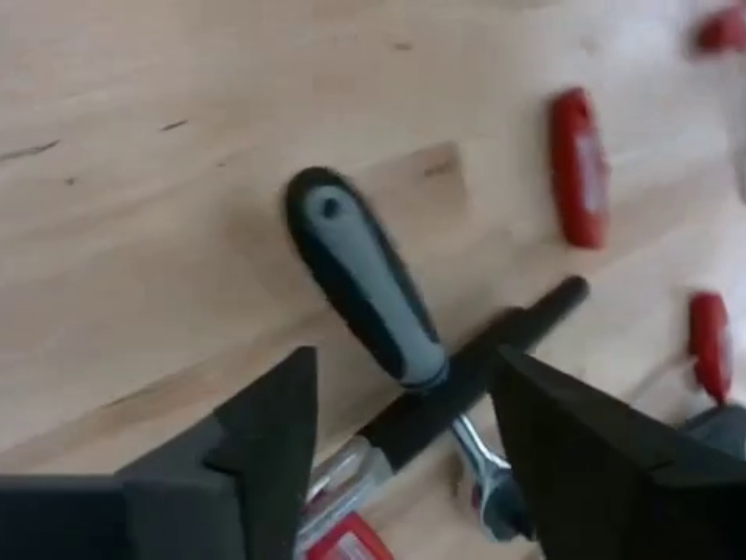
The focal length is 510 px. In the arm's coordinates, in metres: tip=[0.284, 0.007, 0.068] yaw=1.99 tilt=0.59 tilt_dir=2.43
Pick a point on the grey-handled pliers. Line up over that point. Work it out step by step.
Grey-handled pliers: pixel (366, 296)
Spot straight below the gripper: (278, 317)
Error right in the picture ≈ 0.012 m
Error up in the picture ≈ 0.011 m
Picture right, in the arm's axes = (cos(yaw), sin(yaw)) = (cos(1.99), sin(1.99)) = (-0.407, 0.913)
Picture up, in the arm's axes = (-sin(yaw), cos(yaw)) = (-0.913, -0.407)
Move = error right * picture right + error up * picture up = 0.012 * (-0.407, 0.913) + 0.011 * (-0.913, -0.407) = (-0.015, 0.006) m
New position = tip + move = (0.284, 0.007) + (-0.015, 0.006) = (0.269, 0.013) m
Length of the move = sqrt((-0.015)^2 + 0.006^2) = 0.016 m
Lined up before moving (within 0.02 m)? 0.016 < 0.02, so yes
